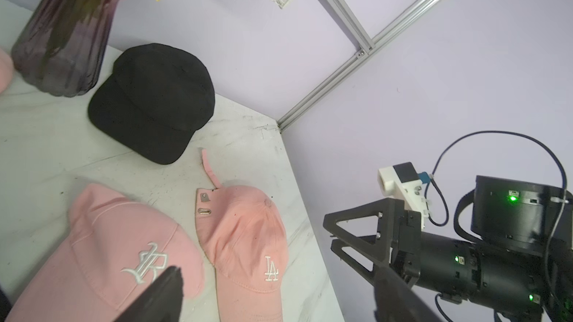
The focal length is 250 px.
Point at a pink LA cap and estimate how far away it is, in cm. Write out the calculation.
Position in the image: (241, 233)
Opposite edges: (208, 257), (285, 236)
Apparent size = √((285 - 208)² + (257 - 236)²) = 80 px
Actual size ≈ 14.4 cm
Depth = focal length × actual size / apparent size = 250 × 14.4 / 80 = 45.0 cm
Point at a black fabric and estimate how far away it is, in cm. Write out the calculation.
Position in the image: (154, 102)
Opposite edges: (126, 145), (187, 52)
Apparent size = √((187 - 126)² + (145 - 52)²) = 111 px
Actual size ≈ 22.2 cm
Depth = focal length × actual size / apparent size = 250 × 22.2 / 111 = 50.0 cm
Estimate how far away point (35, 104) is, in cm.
35.5
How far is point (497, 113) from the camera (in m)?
0.556
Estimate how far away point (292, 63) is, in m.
0.746
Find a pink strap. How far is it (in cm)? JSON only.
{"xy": [205, 158], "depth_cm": 54.1}
